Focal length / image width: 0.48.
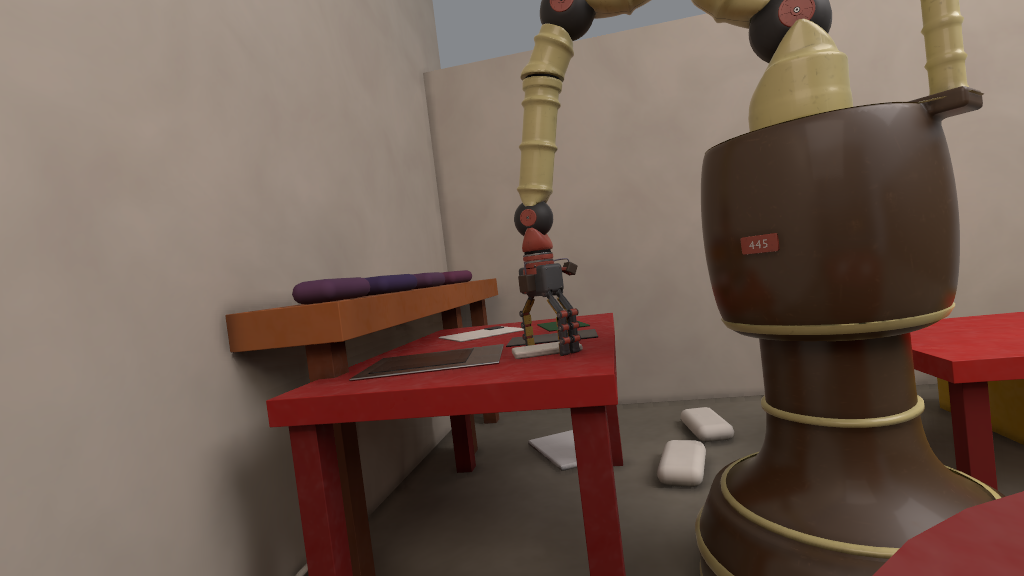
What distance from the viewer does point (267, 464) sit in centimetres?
112.0

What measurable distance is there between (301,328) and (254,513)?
1.367ft

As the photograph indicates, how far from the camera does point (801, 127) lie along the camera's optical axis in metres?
0.756

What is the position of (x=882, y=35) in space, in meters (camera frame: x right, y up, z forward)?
(1.529, 1.042, 2.080)

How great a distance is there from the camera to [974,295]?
2.065 m

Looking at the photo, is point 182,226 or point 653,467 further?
point 653,467

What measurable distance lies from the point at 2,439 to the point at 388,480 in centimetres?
112.5

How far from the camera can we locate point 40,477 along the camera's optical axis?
0.690m

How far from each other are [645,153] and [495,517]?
5.446 feet

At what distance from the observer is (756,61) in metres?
2.177

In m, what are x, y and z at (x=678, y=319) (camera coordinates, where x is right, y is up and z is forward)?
(0.758, -0.143, 2.295)

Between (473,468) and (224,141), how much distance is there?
1.274m

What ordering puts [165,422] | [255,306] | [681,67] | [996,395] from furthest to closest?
[681,67] > [996,395] > [255,306] > [165,422]

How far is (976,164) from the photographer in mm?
2040

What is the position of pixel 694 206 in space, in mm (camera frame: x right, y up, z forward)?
(817, 365, 2257)

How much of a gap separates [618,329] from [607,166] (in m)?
0.755

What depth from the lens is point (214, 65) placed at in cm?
109.9

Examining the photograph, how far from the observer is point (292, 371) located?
4.070 ft

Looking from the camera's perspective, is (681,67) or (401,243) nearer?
(401,243)

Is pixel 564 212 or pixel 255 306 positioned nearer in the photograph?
pixel 255 306

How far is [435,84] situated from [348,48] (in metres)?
0.775

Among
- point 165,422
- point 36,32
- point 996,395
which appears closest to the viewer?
point 36,32

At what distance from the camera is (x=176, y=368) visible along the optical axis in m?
0.920
